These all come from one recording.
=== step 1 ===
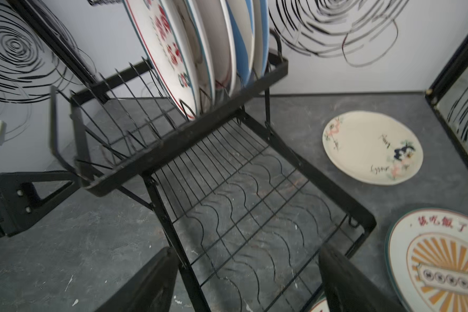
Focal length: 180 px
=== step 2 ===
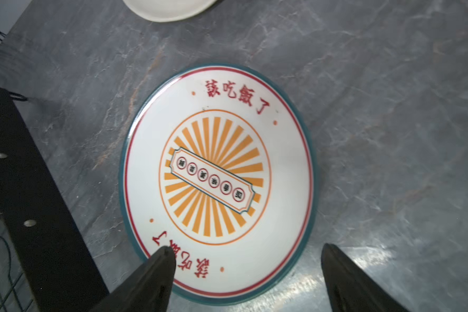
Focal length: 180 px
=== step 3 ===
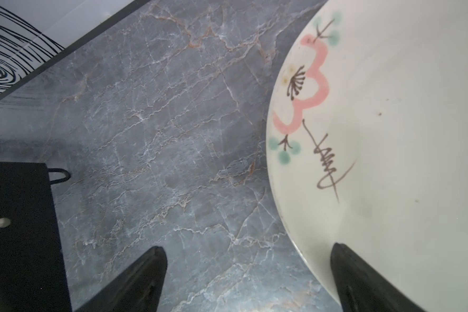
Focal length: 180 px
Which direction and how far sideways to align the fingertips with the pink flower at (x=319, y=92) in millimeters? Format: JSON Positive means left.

{"left_mm": -46}

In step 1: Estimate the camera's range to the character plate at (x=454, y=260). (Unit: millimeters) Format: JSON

{"estimate_mm": 277}

